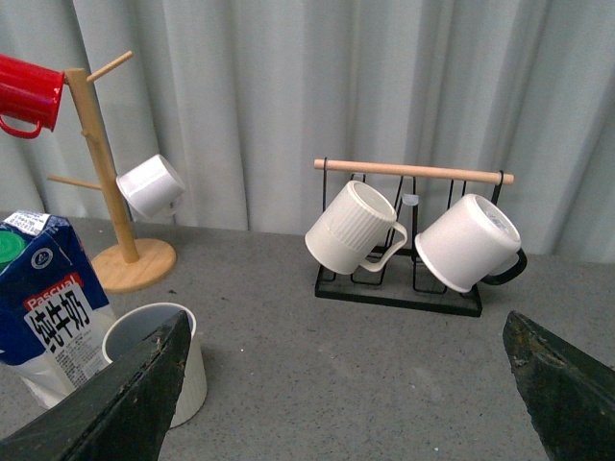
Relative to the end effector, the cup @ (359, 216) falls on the right.
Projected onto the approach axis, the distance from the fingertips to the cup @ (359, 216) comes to 324 mm.
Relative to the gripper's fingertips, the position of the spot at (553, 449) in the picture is lower.
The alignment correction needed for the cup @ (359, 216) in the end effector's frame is 51 mm right and 136 mm down.
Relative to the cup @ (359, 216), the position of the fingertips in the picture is lower.
